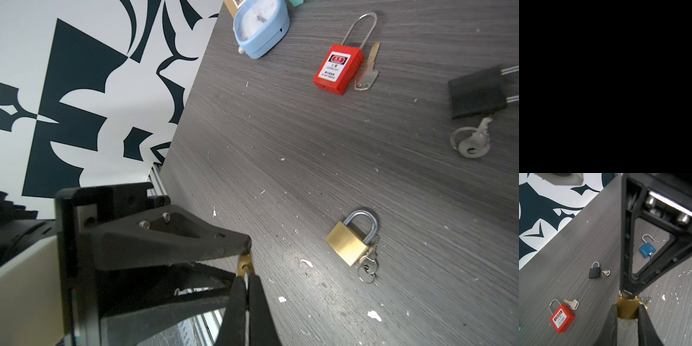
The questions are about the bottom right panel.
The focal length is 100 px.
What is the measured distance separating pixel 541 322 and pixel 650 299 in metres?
0.299

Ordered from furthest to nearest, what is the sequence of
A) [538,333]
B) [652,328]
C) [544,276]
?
1. [544,276]
2. [538,333]
3. [652,328]

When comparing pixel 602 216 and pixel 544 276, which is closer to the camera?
pixel 544 276

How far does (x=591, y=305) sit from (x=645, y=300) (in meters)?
0.139

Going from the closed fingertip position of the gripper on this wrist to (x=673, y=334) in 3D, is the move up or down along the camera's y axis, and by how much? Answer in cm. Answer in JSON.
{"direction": "down", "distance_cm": 8.9}

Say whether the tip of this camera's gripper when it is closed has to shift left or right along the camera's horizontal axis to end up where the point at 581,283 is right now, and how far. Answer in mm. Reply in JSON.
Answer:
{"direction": "left", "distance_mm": 89}

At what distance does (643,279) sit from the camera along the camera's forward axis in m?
0.074

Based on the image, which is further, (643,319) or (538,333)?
(538,333)

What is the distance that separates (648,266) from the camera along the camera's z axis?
0.080 m

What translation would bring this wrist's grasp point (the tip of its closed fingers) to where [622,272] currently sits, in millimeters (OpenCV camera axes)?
(-7, -38, -15)

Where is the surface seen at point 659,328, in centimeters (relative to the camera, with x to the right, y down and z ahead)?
(11.1, 13.2, 18.2)

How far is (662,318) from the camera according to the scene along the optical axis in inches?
7.35

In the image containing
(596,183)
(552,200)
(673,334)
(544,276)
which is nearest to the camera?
(673,334)

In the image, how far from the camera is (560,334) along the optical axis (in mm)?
274

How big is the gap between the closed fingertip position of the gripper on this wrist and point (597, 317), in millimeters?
182

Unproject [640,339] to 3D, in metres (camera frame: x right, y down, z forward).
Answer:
(0.029, 0.062, 0.079)

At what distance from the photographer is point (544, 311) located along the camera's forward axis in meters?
0.329

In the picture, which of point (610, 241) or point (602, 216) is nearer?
point (610, 241)

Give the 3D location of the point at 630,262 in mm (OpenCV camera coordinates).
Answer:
(20, 2, 73)

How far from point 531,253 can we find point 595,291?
1.325 ft

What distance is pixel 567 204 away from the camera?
1.793ft

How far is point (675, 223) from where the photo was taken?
54mm

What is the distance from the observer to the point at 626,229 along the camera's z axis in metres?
0.063

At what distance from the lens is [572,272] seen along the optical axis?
35.7 centimetres

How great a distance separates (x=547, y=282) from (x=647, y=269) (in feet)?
1.262

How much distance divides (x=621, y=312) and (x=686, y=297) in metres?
0.188

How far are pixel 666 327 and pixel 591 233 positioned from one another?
0.380 meters
